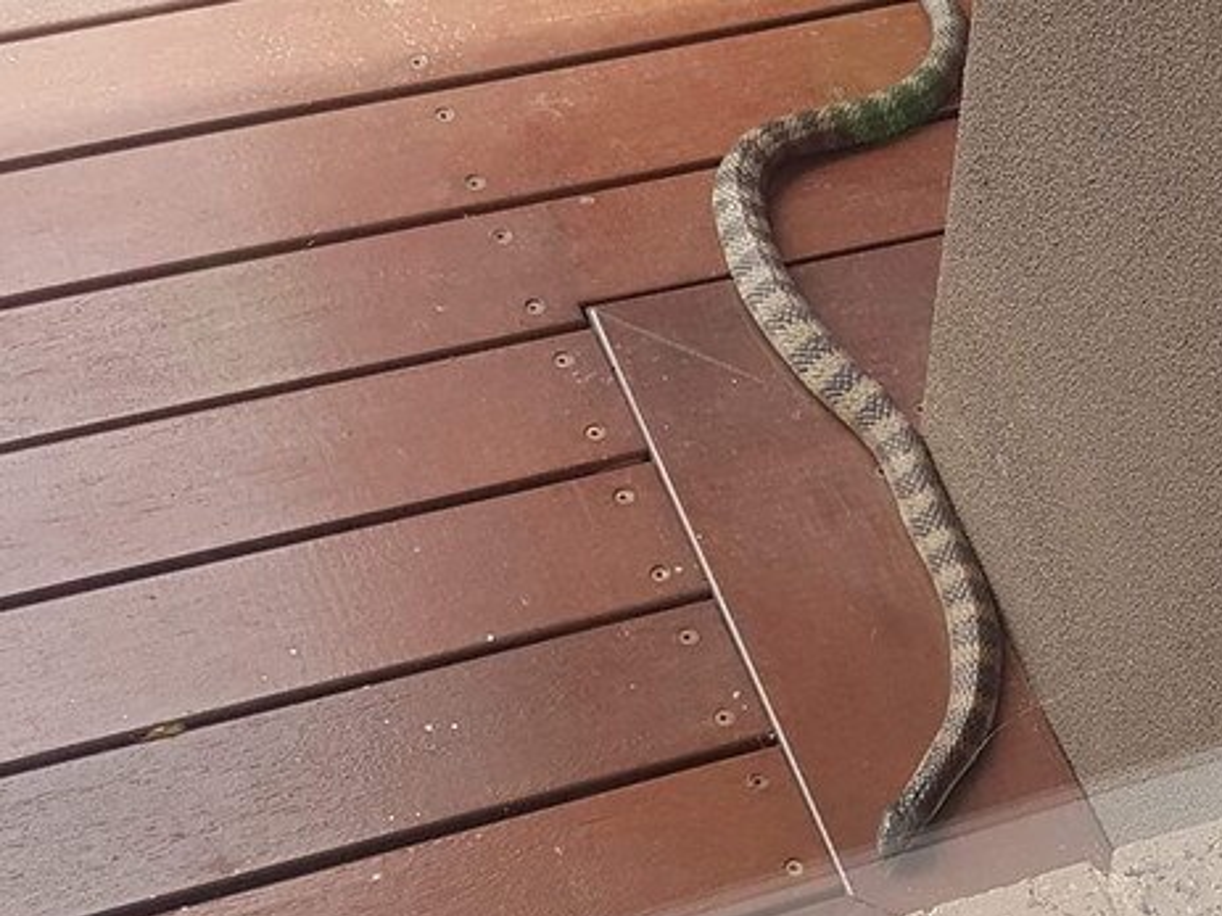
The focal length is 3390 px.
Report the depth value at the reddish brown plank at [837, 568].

approx. 1.87 meters

